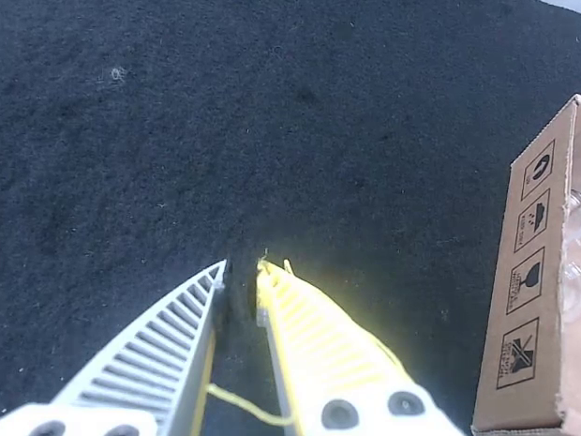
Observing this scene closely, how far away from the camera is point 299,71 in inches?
11.03

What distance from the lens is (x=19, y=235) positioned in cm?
19.9

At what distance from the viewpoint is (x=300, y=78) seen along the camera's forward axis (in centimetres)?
27.6

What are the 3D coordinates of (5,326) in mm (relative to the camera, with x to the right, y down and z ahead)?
(-119, 45, 176)

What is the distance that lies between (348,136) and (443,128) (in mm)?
62

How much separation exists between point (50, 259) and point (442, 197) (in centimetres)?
20.1

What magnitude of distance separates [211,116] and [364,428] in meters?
0.210

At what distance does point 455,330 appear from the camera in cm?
18.8

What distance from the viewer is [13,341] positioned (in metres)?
0.173

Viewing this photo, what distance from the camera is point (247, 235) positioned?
0.682ft

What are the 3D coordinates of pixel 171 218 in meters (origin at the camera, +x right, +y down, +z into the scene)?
(-0.059, 0.000, 0.209)

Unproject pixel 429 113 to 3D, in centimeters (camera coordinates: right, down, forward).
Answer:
(8.9, -6.7, 27.2)

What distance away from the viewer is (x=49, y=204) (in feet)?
0.685

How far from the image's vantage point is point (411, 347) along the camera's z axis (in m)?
0.183

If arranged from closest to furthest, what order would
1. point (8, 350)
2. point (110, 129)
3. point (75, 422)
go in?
1. point (75, 422)
2. point (8, 350)
3. point (110, 129)

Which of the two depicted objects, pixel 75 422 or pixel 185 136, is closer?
pixel 75 422

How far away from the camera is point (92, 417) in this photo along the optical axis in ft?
0.235

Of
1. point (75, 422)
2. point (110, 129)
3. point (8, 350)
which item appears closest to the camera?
point (75, 422)

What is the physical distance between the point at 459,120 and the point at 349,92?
73mm

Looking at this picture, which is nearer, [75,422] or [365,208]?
[75,422]

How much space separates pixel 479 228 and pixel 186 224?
0.489 ft

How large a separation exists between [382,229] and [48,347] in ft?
0.527
